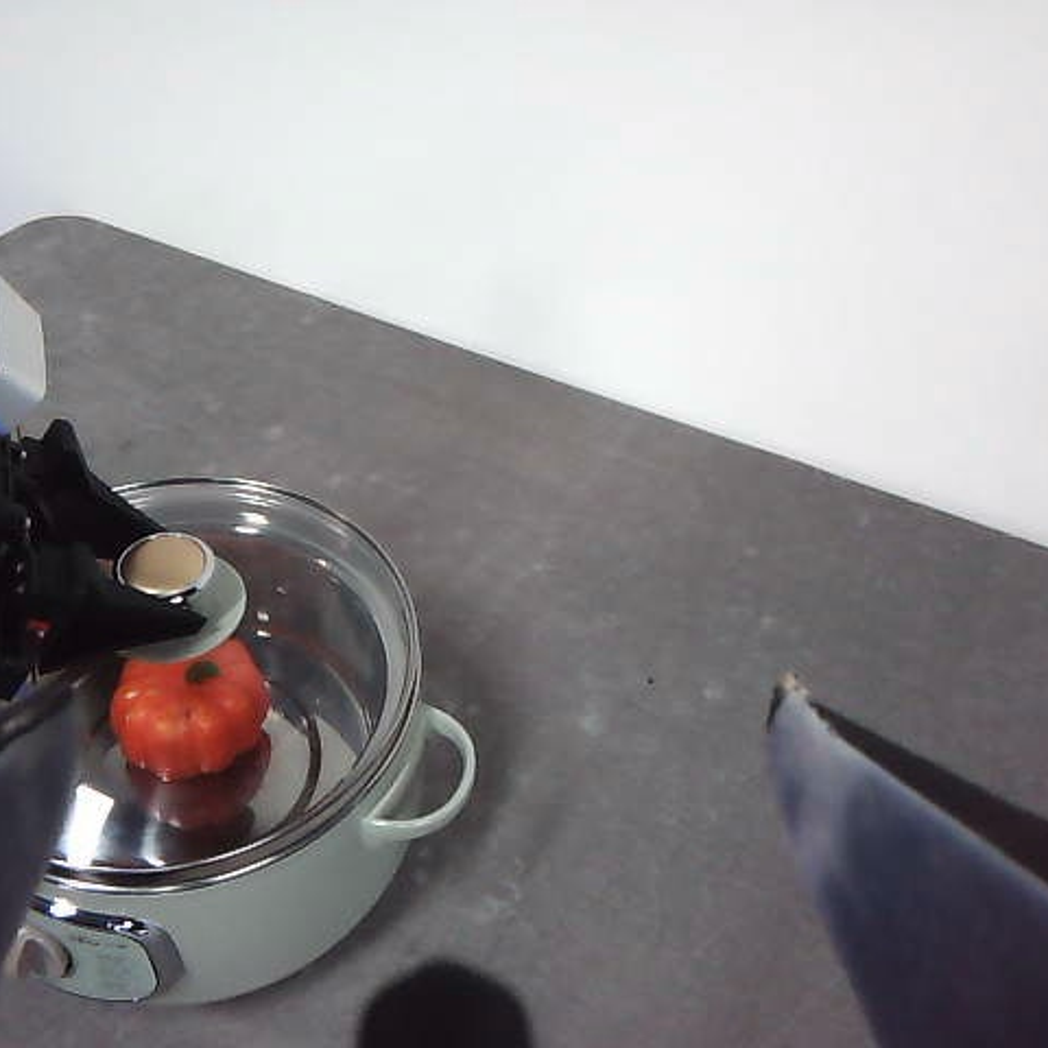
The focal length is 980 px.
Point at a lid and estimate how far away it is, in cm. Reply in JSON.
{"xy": [326, 627], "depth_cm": 56.2}
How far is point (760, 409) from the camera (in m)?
0.83
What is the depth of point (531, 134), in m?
0.78
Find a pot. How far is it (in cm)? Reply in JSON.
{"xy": [199, 889], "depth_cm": 40.5}
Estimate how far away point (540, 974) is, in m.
0.52
